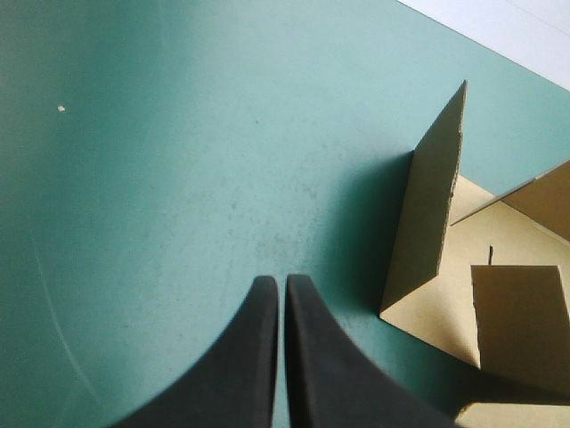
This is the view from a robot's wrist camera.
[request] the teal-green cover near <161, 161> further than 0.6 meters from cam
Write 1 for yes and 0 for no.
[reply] 0
